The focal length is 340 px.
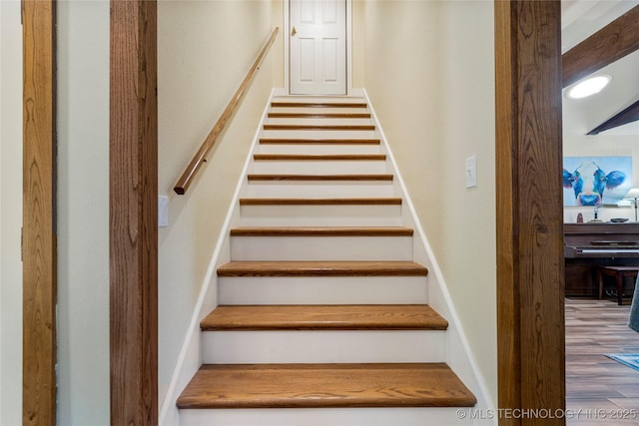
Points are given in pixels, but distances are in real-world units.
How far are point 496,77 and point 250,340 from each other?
4.48 ft

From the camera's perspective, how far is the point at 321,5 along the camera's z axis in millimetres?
4695

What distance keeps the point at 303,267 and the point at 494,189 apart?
96 centimetres

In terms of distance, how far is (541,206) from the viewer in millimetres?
1024

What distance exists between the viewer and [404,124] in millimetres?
2279

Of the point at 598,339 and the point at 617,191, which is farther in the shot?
the point at 617,191

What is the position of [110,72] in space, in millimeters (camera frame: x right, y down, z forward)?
(-606, -408, 995)

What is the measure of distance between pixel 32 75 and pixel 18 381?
89 centimetres

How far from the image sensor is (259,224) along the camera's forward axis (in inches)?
88.8

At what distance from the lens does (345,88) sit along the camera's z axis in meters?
4.70

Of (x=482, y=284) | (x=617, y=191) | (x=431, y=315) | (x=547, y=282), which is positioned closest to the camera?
(x=547, y=282)

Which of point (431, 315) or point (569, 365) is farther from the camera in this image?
point (569, 365)

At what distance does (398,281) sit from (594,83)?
4.58 m

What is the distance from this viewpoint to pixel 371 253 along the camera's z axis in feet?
6.57

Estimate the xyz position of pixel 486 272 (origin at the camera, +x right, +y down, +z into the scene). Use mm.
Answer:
(583, 209, 1198)

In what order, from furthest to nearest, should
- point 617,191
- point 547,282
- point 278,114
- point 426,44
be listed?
point 617,191 → point 278,114 → point 426,44 → point 547,282

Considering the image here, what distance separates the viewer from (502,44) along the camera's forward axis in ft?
3.50

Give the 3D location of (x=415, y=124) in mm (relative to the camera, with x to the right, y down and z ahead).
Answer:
(569, -524, 2027)

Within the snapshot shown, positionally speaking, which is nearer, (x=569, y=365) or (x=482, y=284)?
(x=482, y=284)

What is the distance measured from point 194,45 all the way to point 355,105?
2.68 meters

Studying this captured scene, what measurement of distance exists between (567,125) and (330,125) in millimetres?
3632

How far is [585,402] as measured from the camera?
1.70 m

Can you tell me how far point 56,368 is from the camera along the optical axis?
3.33 ft
